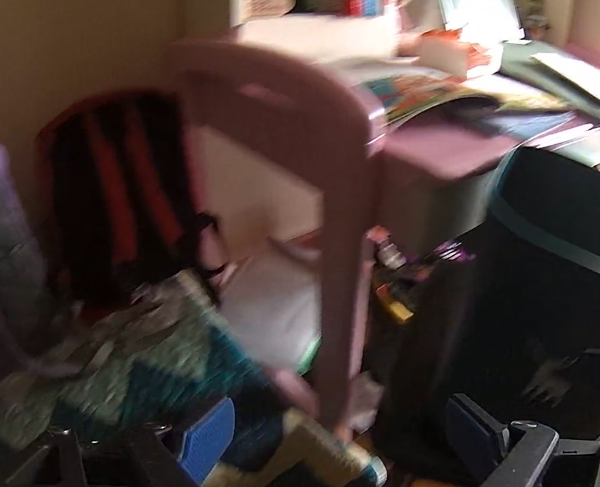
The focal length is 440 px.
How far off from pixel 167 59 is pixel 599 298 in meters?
0.71

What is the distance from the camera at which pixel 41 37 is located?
1.817 ft

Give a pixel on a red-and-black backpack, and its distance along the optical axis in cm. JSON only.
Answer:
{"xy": [116, 188], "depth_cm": 66.9}

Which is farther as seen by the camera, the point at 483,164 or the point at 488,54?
the point at 488,54

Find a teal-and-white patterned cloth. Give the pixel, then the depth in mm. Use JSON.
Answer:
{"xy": [157, 364], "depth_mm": 634}

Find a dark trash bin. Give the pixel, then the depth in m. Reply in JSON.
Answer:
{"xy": [579, 270], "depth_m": 0.254}

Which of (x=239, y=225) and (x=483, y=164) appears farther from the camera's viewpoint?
(x=239, y=225)

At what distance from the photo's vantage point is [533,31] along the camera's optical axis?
105.5 centimetres

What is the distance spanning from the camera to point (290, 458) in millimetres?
569

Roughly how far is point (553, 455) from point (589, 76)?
90.5 cm

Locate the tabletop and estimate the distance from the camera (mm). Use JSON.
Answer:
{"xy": [451, 153], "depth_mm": 392}

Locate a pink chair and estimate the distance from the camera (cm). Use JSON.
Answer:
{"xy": [286, 170], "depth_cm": 54.3}

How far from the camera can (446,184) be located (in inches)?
14.27

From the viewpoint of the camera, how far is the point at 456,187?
0.38 m

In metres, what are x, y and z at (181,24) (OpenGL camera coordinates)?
(-0.213, 0.388, -0.685)

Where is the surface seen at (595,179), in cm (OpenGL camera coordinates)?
(32.1, 8.0, -40.2)

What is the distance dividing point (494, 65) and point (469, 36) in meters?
0.08

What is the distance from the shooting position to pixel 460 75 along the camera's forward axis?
1.847ft

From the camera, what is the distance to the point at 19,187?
0.62m

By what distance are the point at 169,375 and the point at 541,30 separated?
1.31m

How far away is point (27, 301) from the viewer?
574 millimetres

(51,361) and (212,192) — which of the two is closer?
(51,361)
